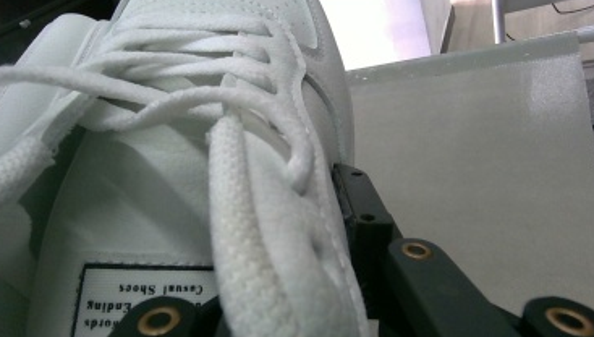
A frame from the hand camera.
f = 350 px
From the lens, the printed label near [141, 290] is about 0.09 m away.
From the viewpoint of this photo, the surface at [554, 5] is 1.82 m away.
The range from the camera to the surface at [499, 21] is 1.49 m.
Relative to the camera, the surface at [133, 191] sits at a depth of 0.10 m.
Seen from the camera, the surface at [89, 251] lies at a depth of 0.09 m.
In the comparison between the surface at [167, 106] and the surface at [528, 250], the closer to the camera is the surface at [167, 106].
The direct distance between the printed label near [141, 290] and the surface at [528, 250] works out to 0.16 m.
